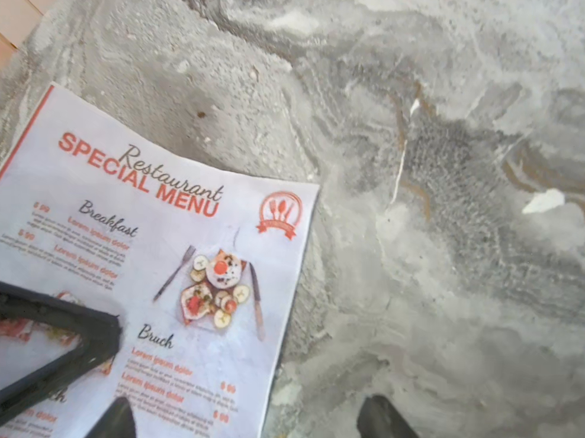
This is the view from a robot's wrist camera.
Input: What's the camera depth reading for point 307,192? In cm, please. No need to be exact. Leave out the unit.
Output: 18
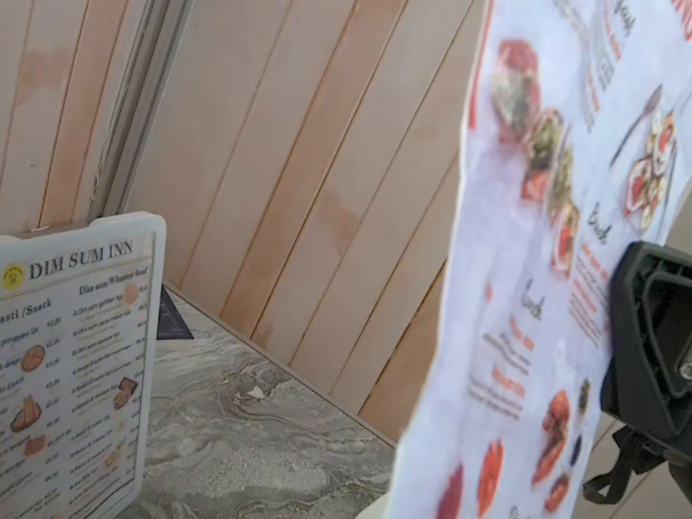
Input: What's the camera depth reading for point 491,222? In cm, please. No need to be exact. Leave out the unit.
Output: 9
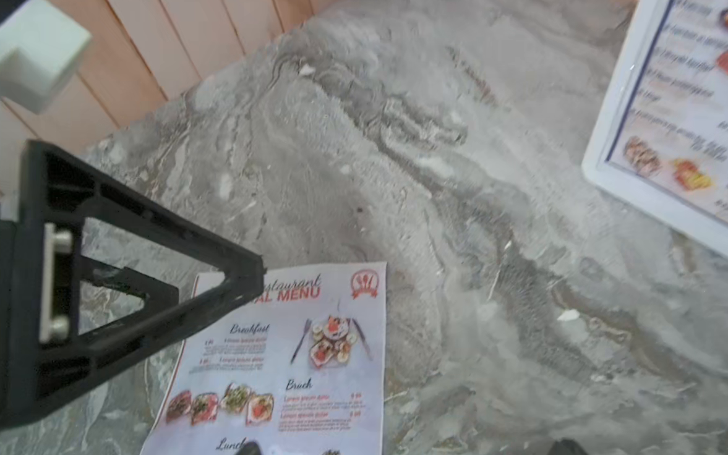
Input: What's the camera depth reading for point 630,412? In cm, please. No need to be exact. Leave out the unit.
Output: 21
